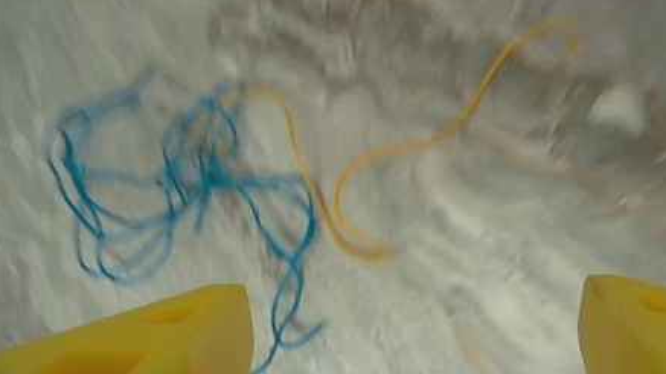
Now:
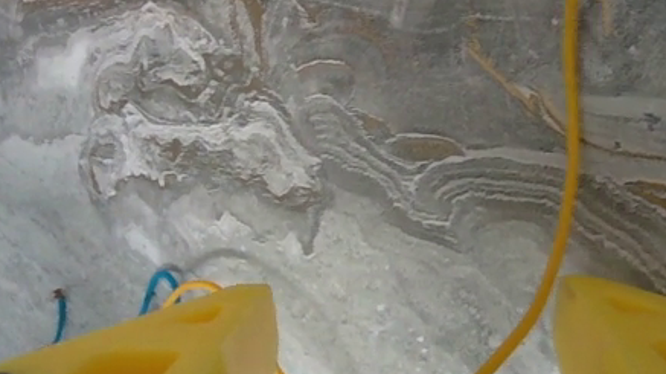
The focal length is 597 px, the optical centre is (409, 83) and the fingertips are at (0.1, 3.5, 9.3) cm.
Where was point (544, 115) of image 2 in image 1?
[460, 95]
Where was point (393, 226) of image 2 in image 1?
[376, 110]
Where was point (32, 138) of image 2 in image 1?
out of view
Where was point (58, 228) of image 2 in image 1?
[171, 35]
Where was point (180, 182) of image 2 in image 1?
[276, 46]
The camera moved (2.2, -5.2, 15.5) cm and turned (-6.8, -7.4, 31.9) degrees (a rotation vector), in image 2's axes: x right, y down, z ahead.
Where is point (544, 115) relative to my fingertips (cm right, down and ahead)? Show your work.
Same point in image 1: (460, 95)
Lens distortion: small
Corrected for the turn = (460, 95) rotated by (6.8, 7.4, -31.9) degrees = (515, -24)
Parallax in y = -24 - 115 = -139 px
Pixels from centre = -24 - 83 = -107 px
Depth = (focal length * move down - pixels from centre * move ahead) / parallax = (597 * (-5.2) - (-107) * 15.5) / (-139) = (-3104.4 - (-1658.5)) / (-139) = -1445.9 / (-139) = 10.4 cm
Right of the camera = (x - centre x) * depth / focal length = (544 - 409) * 10.4 / 597 = 2.4 cm
Down from the camera = (y - centre y) * depth / focal length = (115 - 83) * 10.4 / 597 = 0.6 cm
From the fingertips = (right, down, depth) - fingertips = (2.4, 0.6, 10.4) - (0.1, 3.5, 9.3) = (2.3, -2.9, 1.1) cm
Between the fingers? no
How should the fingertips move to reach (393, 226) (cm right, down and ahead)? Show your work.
Same point in image 1: (376, 110)
Lens distortion: small
Corrected for the turn = (376, 110) rotated by (6.8, 7.4, -31.9) degrees = (449, 35)
Parallax in y = 35 - 226 = -191 px
Pixels from centre = 35 - 83 = -48 px
Depth = (focal length * move down - pixels from centre * move ahead) / parallax = (597 * (-5.2) - (-48) * 15.5) / (-191) = (-3104.4 - (-744)) / (-191) = -2360.4 / (-191) = 12.4 cm
Right of the camera = (x - centre x) * depth / focal length = (393 - 409) * 12.4 / 597 = -0.3 cm
Down from the camera = (y - centre y) * depth / focal length = (226 - 83) * 12.4 / 597 = 3.0 cm
From the fingertips = (right, down, depth) - fingertips = (-0.3, 3.0, 12.4) - (0.1, 3.5, 9.3) = (-0.4, -0.5, 3.1) cm
Between the fingers? no
